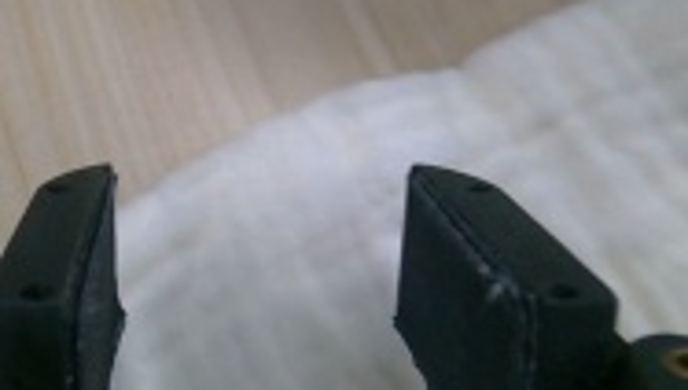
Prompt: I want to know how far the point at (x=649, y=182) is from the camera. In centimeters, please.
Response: It's 15 cm away.

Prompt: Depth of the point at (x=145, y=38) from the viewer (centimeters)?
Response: Close to 16 cm.

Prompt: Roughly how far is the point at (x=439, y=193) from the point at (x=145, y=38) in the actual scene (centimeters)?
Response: I get 8 cm.

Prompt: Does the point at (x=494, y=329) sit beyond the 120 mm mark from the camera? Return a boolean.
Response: false

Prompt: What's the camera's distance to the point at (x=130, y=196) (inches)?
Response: Somewhere near 6 in.

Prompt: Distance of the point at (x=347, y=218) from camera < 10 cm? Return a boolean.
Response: false

